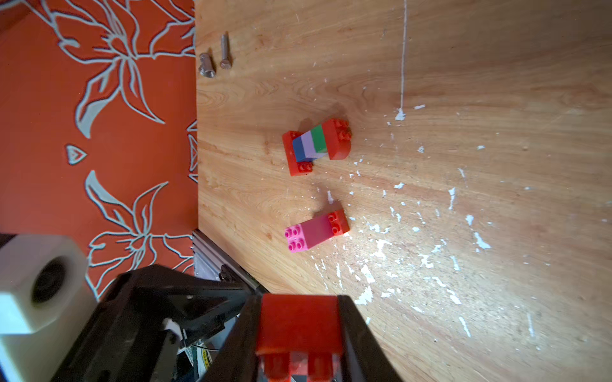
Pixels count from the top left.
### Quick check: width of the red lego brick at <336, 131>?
about 1.5 in

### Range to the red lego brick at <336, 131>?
about 10.8 in

